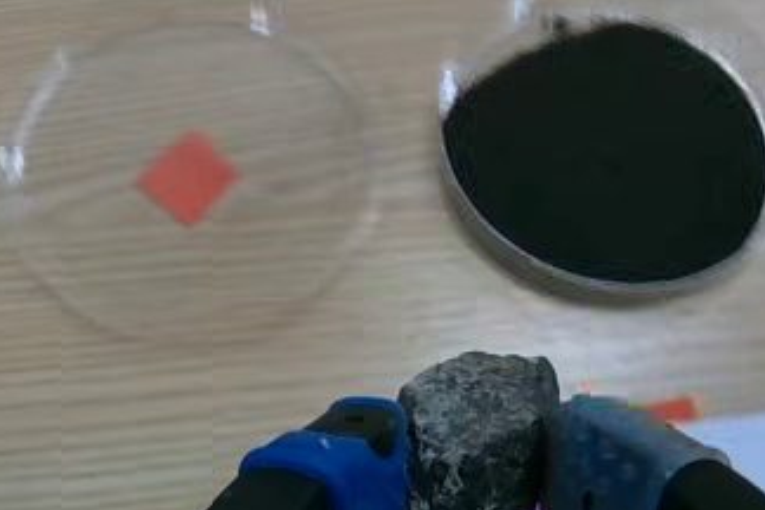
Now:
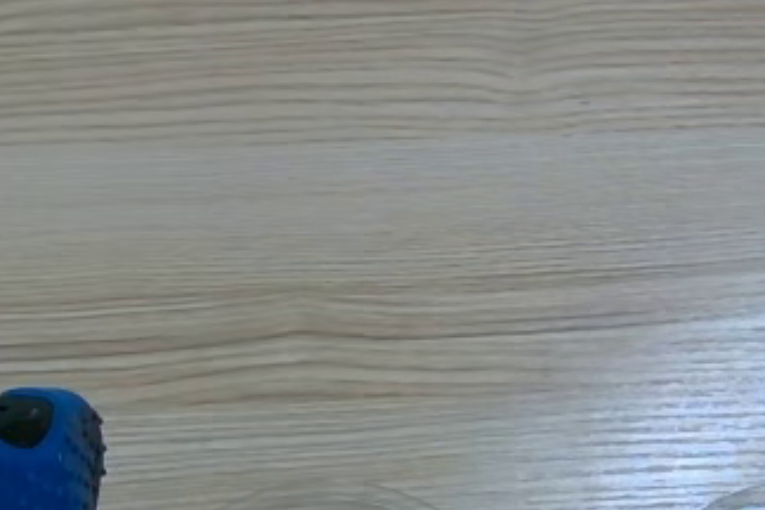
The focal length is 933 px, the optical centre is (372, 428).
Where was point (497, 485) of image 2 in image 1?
[337, 4]
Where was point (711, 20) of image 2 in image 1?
out of view
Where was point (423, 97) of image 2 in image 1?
out of view
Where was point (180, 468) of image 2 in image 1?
[49, 2]
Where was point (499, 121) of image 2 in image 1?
out of view
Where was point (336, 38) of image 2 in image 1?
out of view
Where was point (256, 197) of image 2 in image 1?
out of view
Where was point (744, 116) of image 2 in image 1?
out of view
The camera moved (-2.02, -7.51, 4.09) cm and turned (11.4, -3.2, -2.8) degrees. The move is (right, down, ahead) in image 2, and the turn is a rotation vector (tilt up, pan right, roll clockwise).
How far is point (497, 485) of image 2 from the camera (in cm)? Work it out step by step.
Same point in image 1: (337, 4)
Lens distortion: small
Without the rotation = (337, 4) rotated by (-11.4, 3.2, 2.8) degrees = (405, 212)
Disparity in y = 212 - 485 = -273 px
Pixels from centre = 212 - 428 = -216 px
Depth = (focal length × move down - pixels from centre × move ahead) / disparity = (933 × (-7.51) - (-216) × 4.09) / (-273) = (-7006.83 - (-883.44)) / (-273) = -6123.39 / (-273) = 22.4 cm
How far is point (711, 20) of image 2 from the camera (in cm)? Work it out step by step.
Same point in image 1: out of view, so can't triangulate
Depth ≈ 29.1 cm
